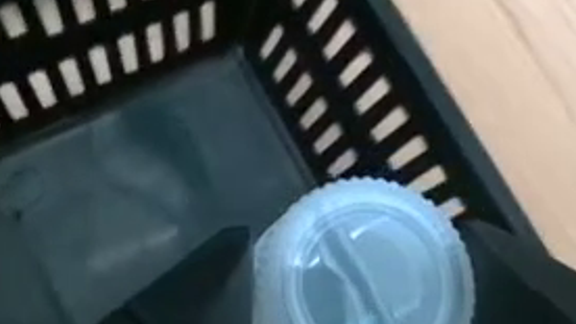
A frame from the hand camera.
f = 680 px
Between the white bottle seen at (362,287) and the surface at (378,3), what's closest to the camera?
white bottle seen at (362,287)
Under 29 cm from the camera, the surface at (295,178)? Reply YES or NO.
YES
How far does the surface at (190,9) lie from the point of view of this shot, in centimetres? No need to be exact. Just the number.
15
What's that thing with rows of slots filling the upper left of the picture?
It is a black plastic basket with slotted sides.
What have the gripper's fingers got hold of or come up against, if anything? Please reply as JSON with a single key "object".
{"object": "pale translucent round container with a ridged rim"}
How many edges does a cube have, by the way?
12 edges
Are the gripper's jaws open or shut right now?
Partly open, around an object
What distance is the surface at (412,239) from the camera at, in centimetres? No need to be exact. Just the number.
10
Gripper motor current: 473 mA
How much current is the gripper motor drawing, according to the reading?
The gripper motor is drawing 473 mA.
